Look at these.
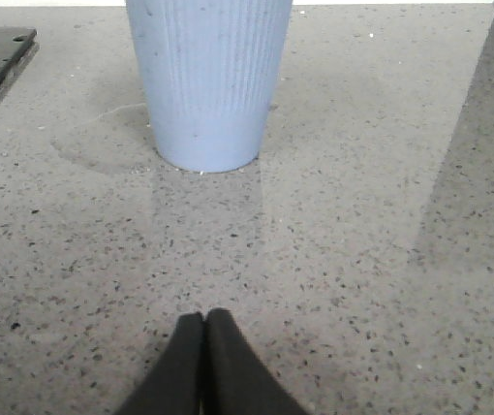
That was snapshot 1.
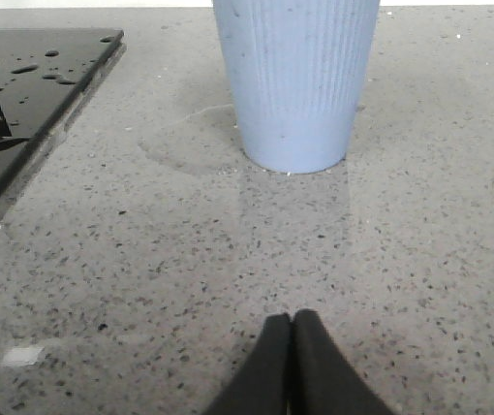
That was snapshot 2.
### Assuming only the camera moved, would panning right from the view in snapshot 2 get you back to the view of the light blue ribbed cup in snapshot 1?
yes

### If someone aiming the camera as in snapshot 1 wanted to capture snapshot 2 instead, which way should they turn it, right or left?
left

